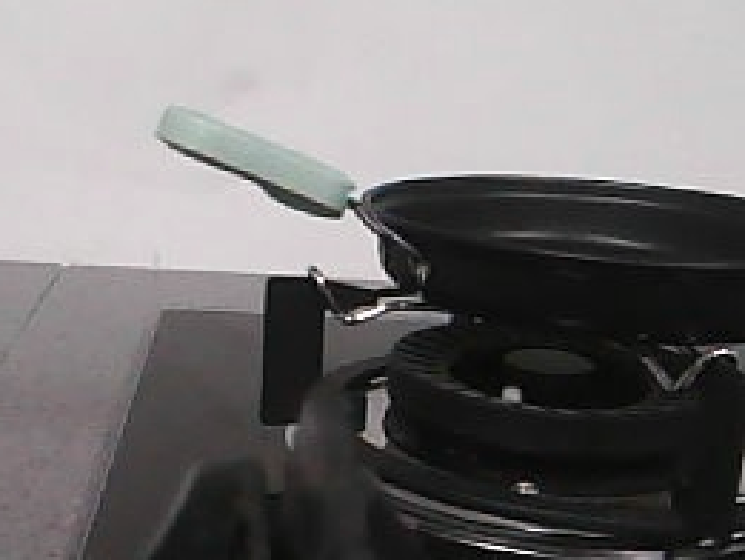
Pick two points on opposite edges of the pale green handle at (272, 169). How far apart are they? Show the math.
True size: about 6.2 cm
Opposite edges: (162, 122), (348, 202)
Size in pixels = sqrt((348 - 162)^2 + (202 - 122)^2) = 202 px
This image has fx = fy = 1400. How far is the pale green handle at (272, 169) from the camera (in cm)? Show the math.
Distance from the camera = focal length * true size / size in pixels = 1400 * 6.2 / 202 = 43.0 cm
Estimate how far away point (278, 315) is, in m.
0.46
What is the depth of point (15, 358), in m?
0.60
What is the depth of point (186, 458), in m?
0.49
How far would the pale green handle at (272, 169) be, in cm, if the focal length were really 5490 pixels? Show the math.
Distance from the camera = focal length * true size / size in pixels = 5490 * 6.2 / 202 = 168.5 cm
